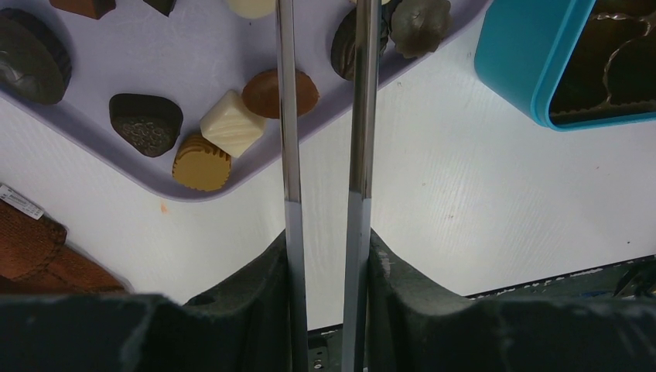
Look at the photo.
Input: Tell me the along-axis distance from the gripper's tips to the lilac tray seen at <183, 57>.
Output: Estimated 6.8 cm.
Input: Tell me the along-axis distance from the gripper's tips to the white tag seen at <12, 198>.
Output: Estimated 3.3 cm.
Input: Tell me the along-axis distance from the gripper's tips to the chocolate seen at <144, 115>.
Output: Estimated 4.7 cm.
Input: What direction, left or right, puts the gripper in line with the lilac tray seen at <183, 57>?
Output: Pretty sure it's left.
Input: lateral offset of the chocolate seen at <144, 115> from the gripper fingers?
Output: Roughly 8.8 cm left.
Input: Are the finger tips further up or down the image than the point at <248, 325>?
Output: In the image, the finger tips appear further up.
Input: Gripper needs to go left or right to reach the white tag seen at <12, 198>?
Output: My answer: left.
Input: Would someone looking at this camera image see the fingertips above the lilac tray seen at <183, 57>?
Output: No.
